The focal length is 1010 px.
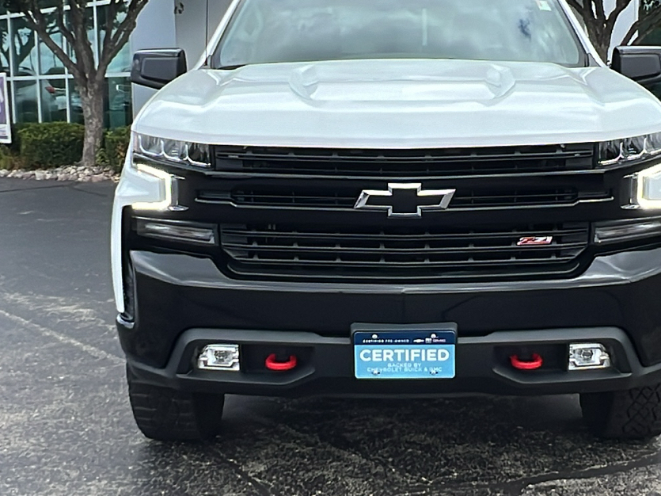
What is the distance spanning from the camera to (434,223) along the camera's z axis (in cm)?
309

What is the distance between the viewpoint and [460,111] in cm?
315

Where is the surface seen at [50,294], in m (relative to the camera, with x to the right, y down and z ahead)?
(-1.82, 0.30, 6.71)

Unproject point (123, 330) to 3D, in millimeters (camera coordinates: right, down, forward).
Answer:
(-677, 267, 3362)

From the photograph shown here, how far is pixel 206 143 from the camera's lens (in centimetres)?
315

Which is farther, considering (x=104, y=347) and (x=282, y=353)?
(x=104, y=347)

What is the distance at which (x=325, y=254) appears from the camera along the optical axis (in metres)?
3.16

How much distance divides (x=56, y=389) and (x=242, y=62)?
5.62 feet

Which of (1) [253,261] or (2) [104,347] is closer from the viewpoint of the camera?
(1) [253,261]

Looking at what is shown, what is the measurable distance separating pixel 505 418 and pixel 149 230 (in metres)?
1.77

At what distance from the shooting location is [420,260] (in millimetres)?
3133

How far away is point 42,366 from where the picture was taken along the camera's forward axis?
16.7 feet

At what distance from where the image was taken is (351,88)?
11.4 ft

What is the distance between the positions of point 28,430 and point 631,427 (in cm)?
239

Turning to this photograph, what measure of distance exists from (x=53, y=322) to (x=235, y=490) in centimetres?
276

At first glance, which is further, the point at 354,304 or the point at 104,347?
the point at 104,347

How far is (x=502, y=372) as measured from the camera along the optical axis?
312 centimetres

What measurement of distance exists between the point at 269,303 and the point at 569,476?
130 cm

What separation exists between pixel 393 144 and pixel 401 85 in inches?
21.8

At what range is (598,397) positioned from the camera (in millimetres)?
3774

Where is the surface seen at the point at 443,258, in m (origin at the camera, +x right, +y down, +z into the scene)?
(0.35, 0.03, 3.14)
